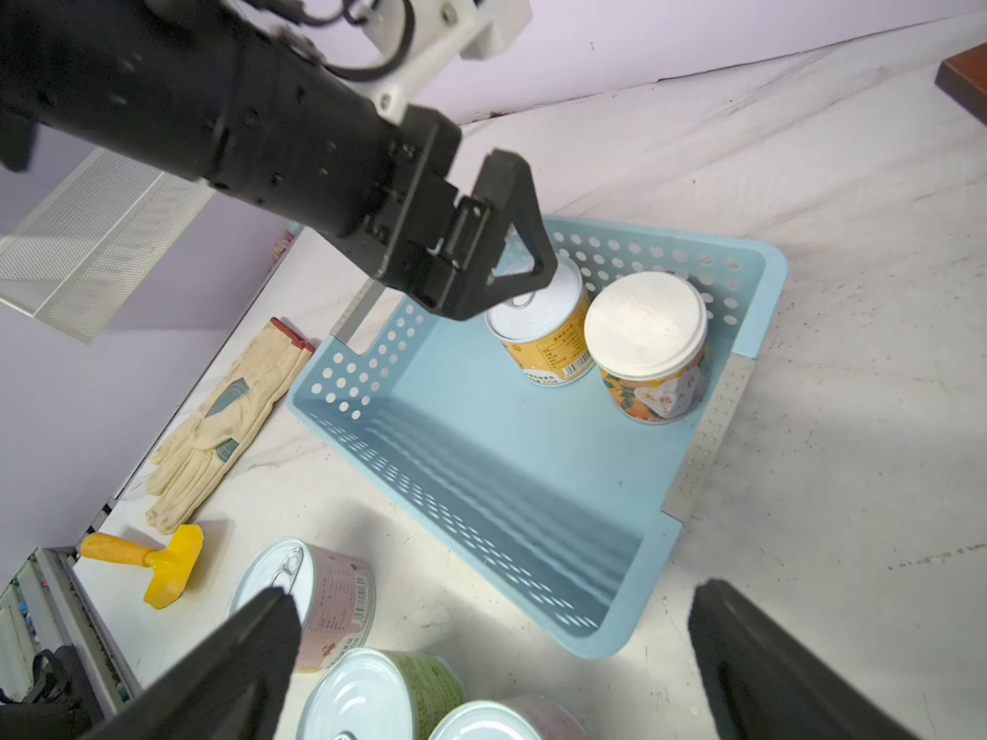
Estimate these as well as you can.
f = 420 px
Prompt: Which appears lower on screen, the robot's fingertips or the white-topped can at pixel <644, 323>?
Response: the robot's fingertips

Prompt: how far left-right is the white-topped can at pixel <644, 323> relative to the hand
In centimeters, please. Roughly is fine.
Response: right 9cm

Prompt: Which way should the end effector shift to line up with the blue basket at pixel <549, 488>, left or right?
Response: right

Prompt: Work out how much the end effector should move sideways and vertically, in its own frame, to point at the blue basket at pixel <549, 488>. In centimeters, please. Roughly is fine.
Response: right 4cm, then down 11cm

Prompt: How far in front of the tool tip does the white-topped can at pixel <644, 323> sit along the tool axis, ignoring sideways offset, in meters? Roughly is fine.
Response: 0.16m

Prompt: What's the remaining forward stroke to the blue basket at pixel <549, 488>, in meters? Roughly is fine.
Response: 0.17m

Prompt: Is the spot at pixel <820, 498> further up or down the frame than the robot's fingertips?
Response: up

